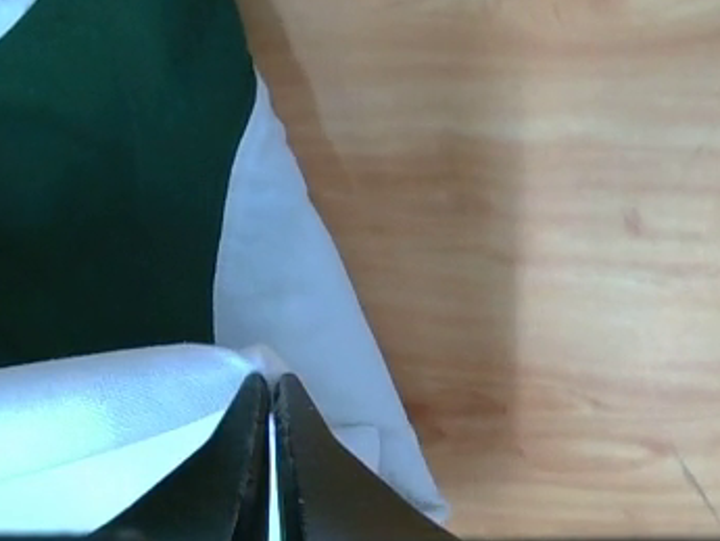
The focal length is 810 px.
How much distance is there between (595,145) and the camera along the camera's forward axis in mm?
263

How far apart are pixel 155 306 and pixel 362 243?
0.080 m

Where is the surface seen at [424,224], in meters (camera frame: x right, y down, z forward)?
(0.021, -0.015, 0.279)

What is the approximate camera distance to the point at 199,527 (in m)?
0.079

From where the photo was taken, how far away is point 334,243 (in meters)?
0.286

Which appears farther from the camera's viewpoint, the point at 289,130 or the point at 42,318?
the point at 42,318

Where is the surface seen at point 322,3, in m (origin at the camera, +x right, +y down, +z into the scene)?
(-0.013, -0.087, 0.266)

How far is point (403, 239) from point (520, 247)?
3.9cm

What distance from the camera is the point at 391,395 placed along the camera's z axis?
0.291 metres

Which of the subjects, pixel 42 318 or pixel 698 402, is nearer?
pixel 698 402

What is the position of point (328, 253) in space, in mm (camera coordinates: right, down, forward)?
(-11, -6, 282)

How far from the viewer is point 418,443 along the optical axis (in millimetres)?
300

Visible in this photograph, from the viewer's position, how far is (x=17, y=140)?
29.1cm

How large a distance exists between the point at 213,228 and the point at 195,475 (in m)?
0.194

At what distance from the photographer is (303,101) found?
27.5cm

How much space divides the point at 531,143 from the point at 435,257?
4.9 centimetres

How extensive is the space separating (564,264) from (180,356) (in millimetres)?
156

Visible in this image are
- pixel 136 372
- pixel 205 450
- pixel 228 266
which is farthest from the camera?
pixel 228 266

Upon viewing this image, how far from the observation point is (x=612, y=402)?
28.3 cm

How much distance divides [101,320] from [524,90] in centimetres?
17.3

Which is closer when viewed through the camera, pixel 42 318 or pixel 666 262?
pixel 666 262

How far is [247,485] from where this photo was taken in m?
0.093

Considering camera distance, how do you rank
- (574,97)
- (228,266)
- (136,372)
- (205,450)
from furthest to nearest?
(228,266), (574,97), (136,372), (205,450)
